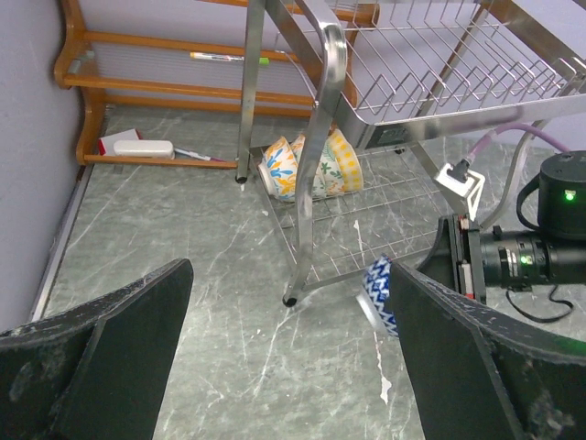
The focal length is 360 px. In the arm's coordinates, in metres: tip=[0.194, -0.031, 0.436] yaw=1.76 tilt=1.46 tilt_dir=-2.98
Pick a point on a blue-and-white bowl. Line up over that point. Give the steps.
Blue-and-white bowl: pixel (373, 295)
Going straight down, the gripper lands at: (235, 400)
Error right in the picture ~ 0.140 m
Error up in the picture ~ 0.095 m
Picture right, in the arm's axes = (cos(yaw), sin(yaw)) = (cos(1.76), sin(1.76)) = (-0.188, 0.982)
Picture up, in the arm's axes = (-sin(yaw), cos(yaw)) = (-0.982, -0.188)
Move = error right * picture right + error up * picture up = 0.140 * (-0.188, 0.982) + 0.095 * (-0.982, -0.188) = (-0.120, 0.120) m
Goal = tip + move = (0.194, -0.031) + (-0.120, 0.120) = (0.074, 0.089) m
Distance to move = sqrt((-0.120)**2 + 0.120**2) = 0.170 m
Already lined up (within 0.02 m)? 0.170 >= 0.02, so no
